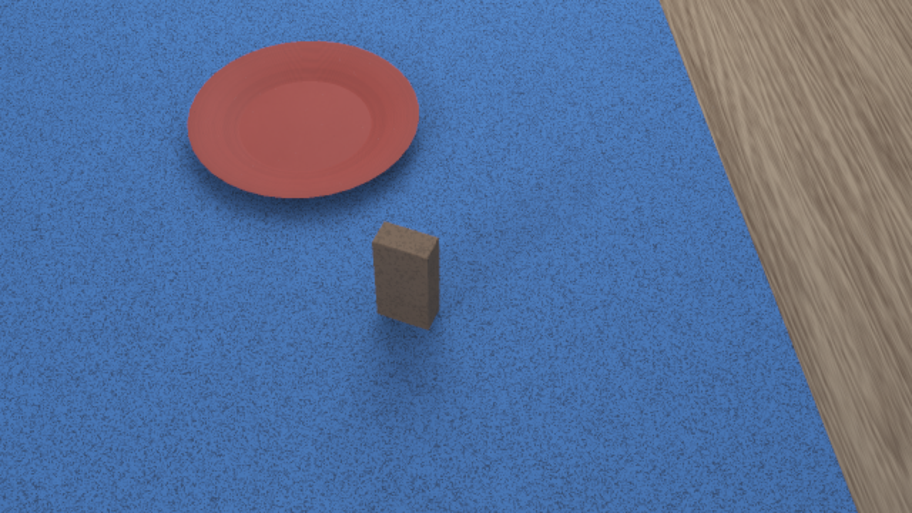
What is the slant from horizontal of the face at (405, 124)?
17°
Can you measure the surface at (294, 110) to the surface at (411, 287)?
33 centimeters
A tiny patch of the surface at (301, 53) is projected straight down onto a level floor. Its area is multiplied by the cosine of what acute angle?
17°
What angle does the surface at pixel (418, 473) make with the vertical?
90°
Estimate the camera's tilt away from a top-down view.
40°
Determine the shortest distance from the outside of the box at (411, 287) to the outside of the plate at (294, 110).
13 centimeters
